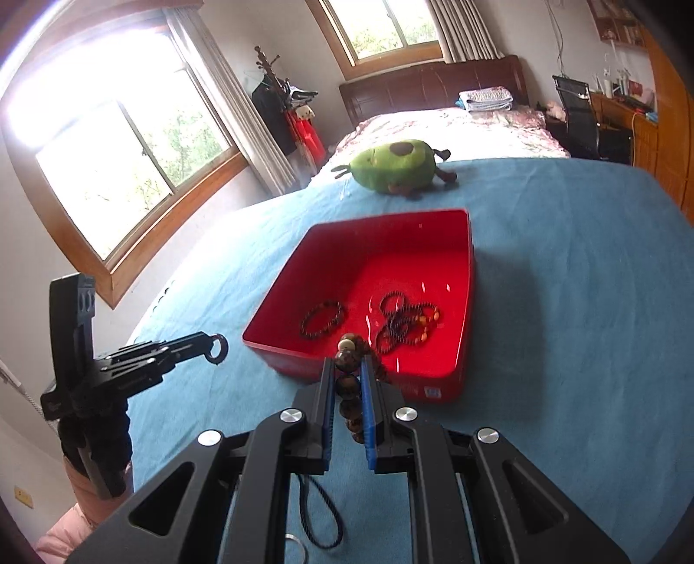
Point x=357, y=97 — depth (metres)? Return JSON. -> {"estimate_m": 2.11}
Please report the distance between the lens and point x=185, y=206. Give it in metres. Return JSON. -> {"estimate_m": 1.42}
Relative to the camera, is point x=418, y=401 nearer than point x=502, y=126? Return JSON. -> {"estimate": true}
